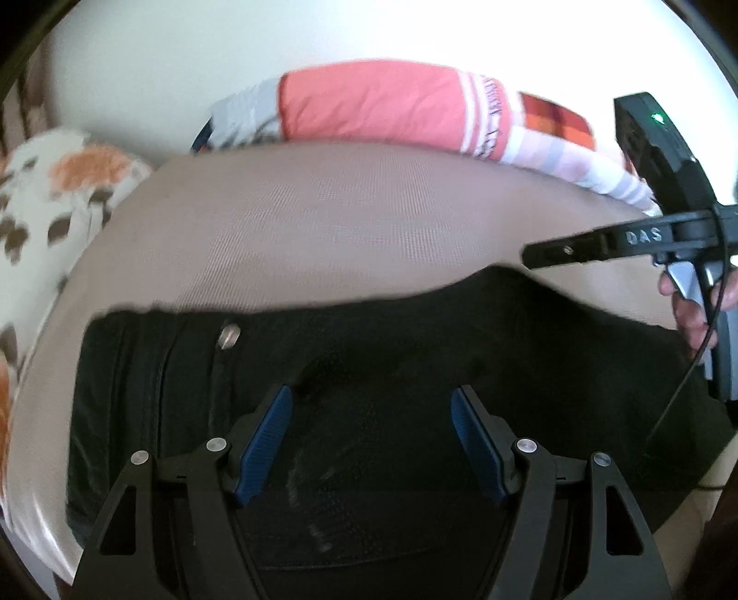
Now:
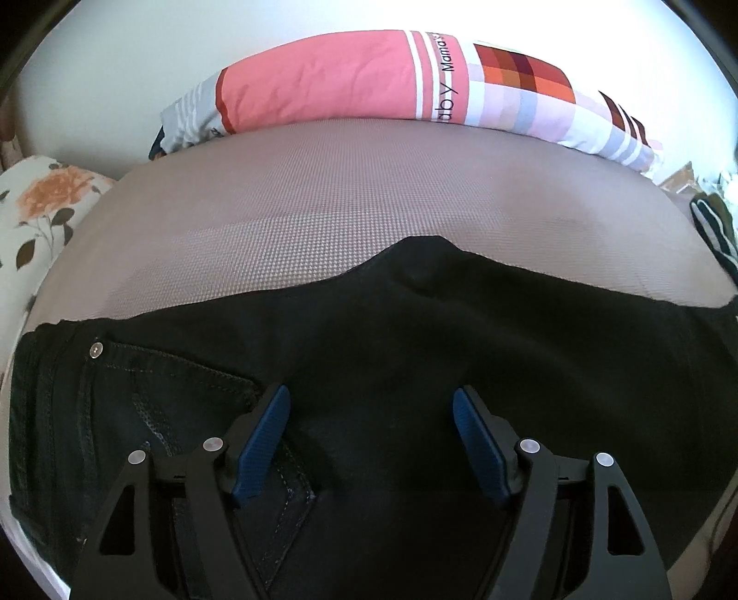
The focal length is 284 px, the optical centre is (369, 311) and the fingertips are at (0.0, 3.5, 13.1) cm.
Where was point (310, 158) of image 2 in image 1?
[364, 177]
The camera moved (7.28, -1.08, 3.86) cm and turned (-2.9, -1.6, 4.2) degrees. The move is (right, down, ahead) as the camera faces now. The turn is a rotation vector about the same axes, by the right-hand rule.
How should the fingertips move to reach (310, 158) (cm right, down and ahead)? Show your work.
Match in image 1: (364, 177)
Lens distortion: too large to triangulate
Depth ≈ 27.0 cm
Right of the camera ≈ -6.4 cm
Down from the camera ≈ -16.5 cm
Offset = (right, down, depth) − fingertips = (-6.4, -16.5, 27.0) − (0.0, 3.5, 13.1) = (-6.4, -20.0, 13.9) cm
Between the fingers? no
